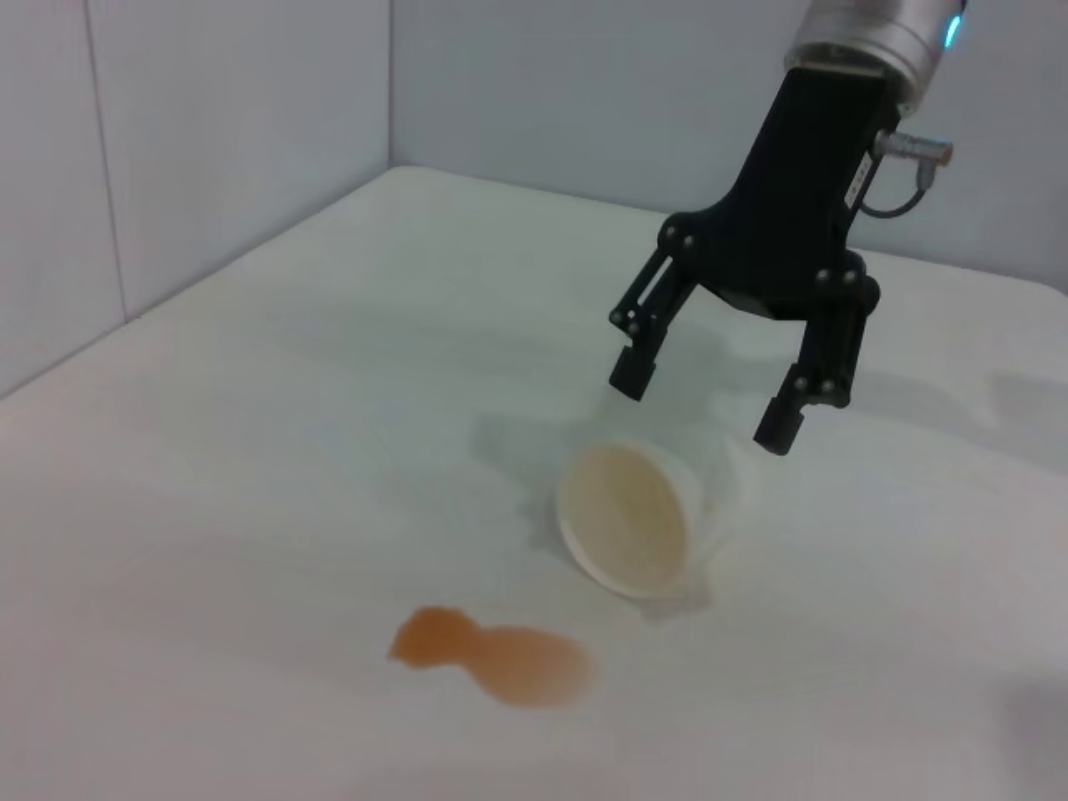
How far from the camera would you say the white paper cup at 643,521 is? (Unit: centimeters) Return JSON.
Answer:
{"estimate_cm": 48.4}
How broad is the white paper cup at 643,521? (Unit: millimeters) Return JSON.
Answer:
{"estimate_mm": 95}
